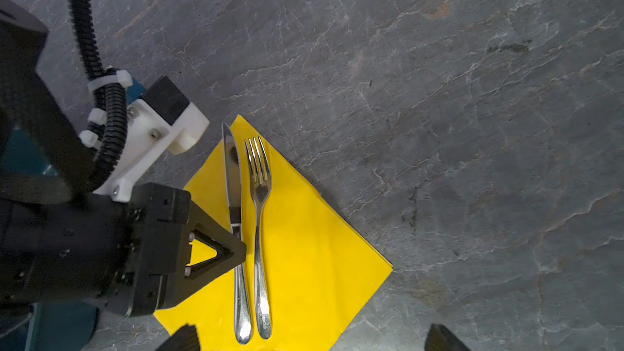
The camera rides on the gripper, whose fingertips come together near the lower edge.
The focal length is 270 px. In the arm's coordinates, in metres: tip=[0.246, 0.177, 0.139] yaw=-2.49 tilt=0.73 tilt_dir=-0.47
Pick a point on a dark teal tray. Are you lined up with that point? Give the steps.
Dark teal tray: pixel (45, 342)
Going straight down, the gripper lands at: (365, 283)
Offset right in the picture ≈ -0.287 m
Offset up in the picture ≈ -0.055 m
Picture right, in the arm's axes = (cos(yaw), sin(yaw)) = (cos(-2.49), sin(-2.49)) = (-0.795, -0.606)
Picture up, in the arm's axes = (-sin(yaw), cos(yaw)) = (0.606, -0.795)
Move = offset right · picture right + offset up · picture up = -0.287 · (-0.795, -0.606) + (-0.055) · (0.606, -0.795) = (0.195, 0.218) m
New position = tip + move = (0.246, 0.177) + (0.195, 0.218) = (0.441, 0.395) m
Distance to move = √(0.195² + 0.218²) = 0.292 m
Lined up (within 0.02 m)? 0.292 ≥ 0.02, so no
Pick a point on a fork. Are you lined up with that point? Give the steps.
Fork: pixel (259, 188)
Going straight down, the gripper lands at: (365, 283)
Offset right in the picture ≈ -0.096 m
Offset up in the picture ≈ 0.076 m
Picture right, in the arm's axes = (cos(yaw), sin(yaw)) = (cos(-2.49), sin(-2.49)) = (-0.795, -0.606)
Picture up, in the arm's axes = (-sin(yaw), cos(yaw)) = (0.606, -0.795)
Move = offset right · picture right + offset up · picture up = -0.096 · (-0.795, -0.606) + 0.076 · (0.606, -0.795) = (0.122, -0.002) m
New position = tip + move = (0.246, 0.177) + (0.122, -0.002) = (0.368, 0.175) m
Distance to move = √(0.122² + (-0.002)²) = 0.122 m
Lined up (within 0.02 m)? 0.122 ≥ 0.02, so no
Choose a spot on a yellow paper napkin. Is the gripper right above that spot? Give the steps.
Yellow paper napkin: pixel (309, 246)
Going straight down, the gripper lands at: (365, 283)
Offset right in the picture ≈ -0.046 m
Offset up in the picture ≈ 0.026 m
Picture right, in the arm's axes = (cos(yaw), sin(yaw)) = (cos(-2.49), sin(-2.49)) = (-0.795, -0.606)
Picture up, in the arm's axes = (-sin(yaw), cos(yaw)) = (0.606, -0.795)
Move = offset right · picture right + offset up · picture up = -0.046 · (-0.795, -0.606) + 0.026 · (0.606, -0.795) = (0.052, 0.007) m
New position = tip + move = (0.246, 0.177) + (0.052, 0.007) = (0.298, 0.184) m
Distance to move = √(0.052² + 0.007²) = 0.052 m
Lined up (within 0.02 m)? 0.052 ≥ 0.02, so no
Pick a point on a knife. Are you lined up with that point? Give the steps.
Knife: pixel (231, 172)
Going straight down, the gripper lands at: (365, 283)
Offset right in the picture ≈ -0.127 m
Offset up in the picture ≈ 0.092 m
Picture right, in the arm's axes = (cos(yaw), sin(yaw)) = (cos(-2.49), sin(-2.49)) = (-0.795, -0.606)
Picture up, in the arm's axes = (-sin(yaw), cos(yaw)) = (0.606, -0.795)
Move = offset right · picture right + offset up · picture up = -0.127 · (-0.795, -0.606) + 0.092 · (0.606, -0.795) = (0.157, 0.004) m
New position = tip + move = (0.246, 0.177) + (0.157, 0.004) = (0.403, 0.181) m
Distance to move = √(0.157² + 0.004²) = 0.157 m
Lined up (within 0.02 m)? 0.157 ≥ 0.02, so no
